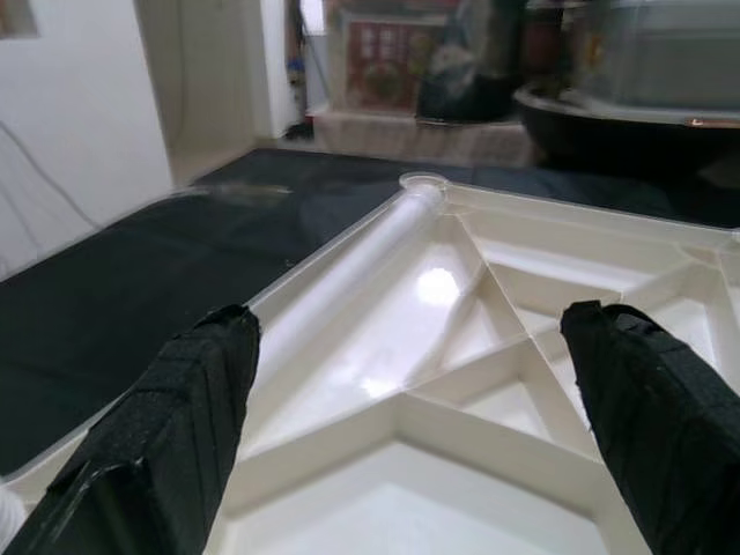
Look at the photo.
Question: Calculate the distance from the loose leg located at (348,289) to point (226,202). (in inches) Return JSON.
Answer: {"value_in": 10.7}

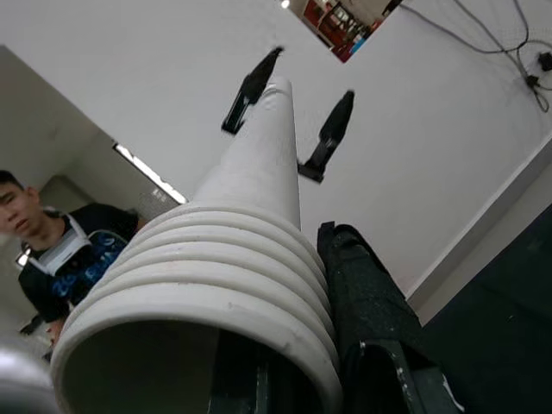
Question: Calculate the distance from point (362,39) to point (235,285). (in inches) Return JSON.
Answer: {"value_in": 50.9}

